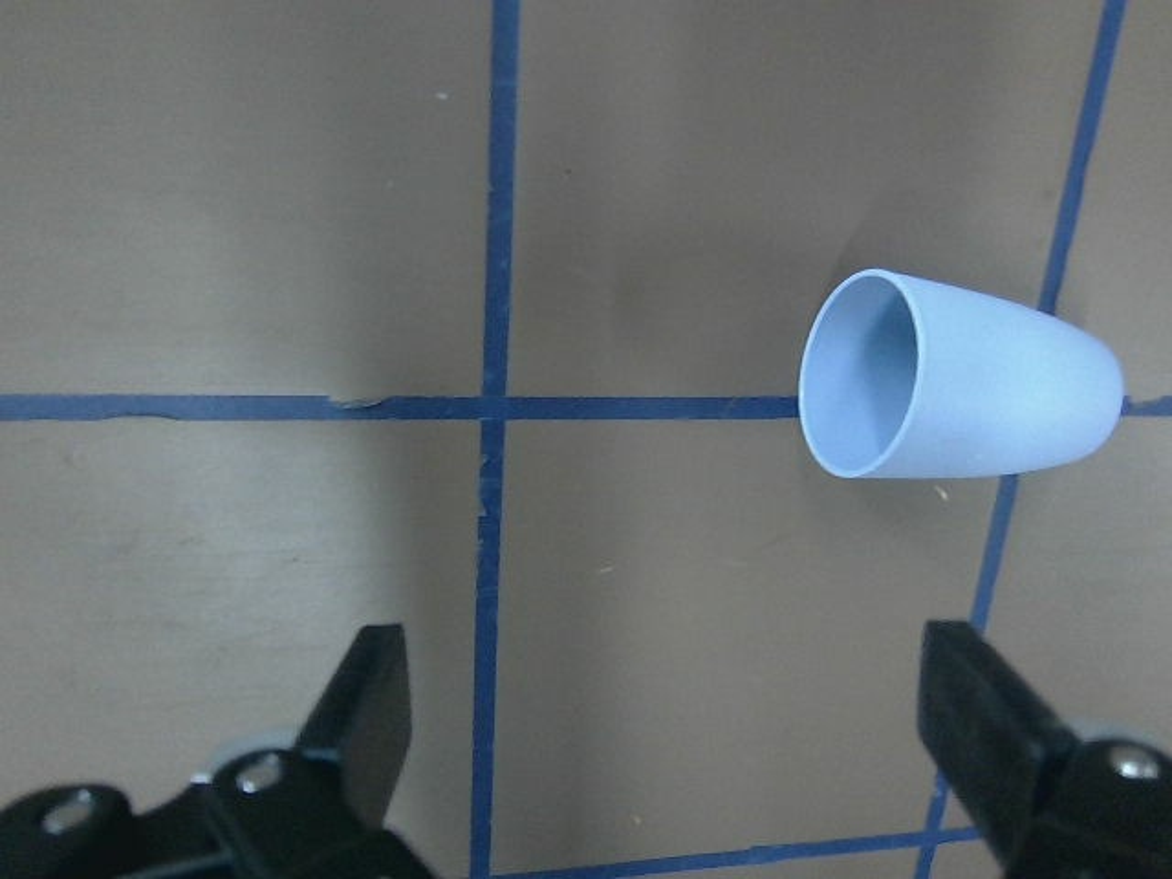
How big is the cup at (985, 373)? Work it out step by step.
Actual size ≈ 12.1 cm
Endpoints: (801, 373), (1121, 373)
Apparent size = 1121 − 801 = 320 px
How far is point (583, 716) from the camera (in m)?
0.40
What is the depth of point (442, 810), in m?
0.40
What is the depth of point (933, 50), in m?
0.33
